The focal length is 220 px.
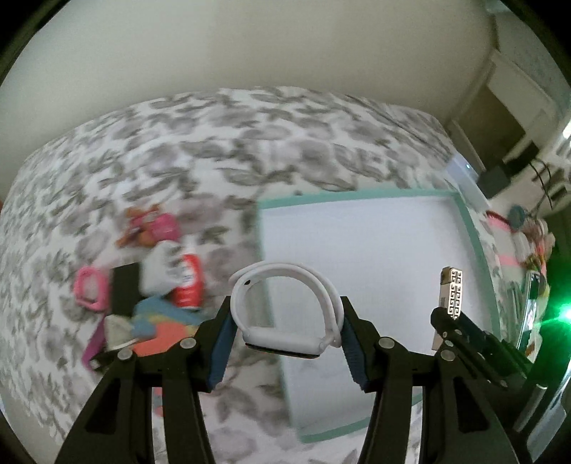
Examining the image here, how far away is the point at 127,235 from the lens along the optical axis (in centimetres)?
19.4

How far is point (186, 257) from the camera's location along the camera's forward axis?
0.19 m

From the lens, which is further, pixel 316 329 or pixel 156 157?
pixel 156 157

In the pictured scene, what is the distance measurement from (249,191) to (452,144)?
443 mm

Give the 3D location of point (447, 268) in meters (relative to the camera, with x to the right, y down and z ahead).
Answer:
(0.151, 0.021, 0.163)

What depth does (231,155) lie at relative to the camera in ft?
0.85

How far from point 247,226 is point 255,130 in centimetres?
15.4

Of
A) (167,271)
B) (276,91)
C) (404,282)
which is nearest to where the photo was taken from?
(167,271)

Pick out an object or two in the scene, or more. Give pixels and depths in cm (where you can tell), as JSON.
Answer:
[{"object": "white wristband", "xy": [286, 307], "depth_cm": 19.8}, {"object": "phone", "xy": [532, 314]}, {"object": "pink band", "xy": [91, 289]}, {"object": "teal-edged white tray", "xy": [375, 250], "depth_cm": 22.5}, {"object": "lighter", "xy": [450, 296], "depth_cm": 15.0}, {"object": "red bottle", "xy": [187, 286], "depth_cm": 18.3}]

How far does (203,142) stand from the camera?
0.25 metres

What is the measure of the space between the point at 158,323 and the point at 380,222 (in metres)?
0.25

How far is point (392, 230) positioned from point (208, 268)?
0.21 metres

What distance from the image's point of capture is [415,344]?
19.0cm

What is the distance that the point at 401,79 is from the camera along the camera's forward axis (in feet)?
1.07

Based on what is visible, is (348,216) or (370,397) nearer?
(370,397)

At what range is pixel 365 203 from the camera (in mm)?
236

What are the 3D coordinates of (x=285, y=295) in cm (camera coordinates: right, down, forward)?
(0.0, 4.6, 20.2)

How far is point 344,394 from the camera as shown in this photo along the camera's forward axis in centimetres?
17.0
